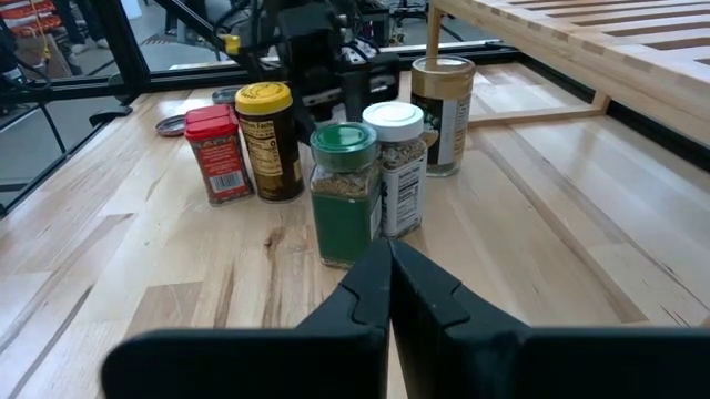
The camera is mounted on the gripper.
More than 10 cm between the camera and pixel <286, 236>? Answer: Yes.
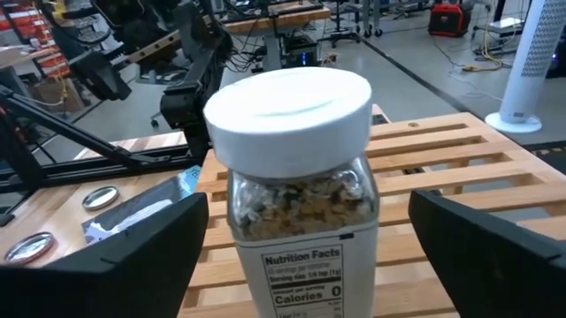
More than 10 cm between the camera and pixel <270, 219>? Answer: No.
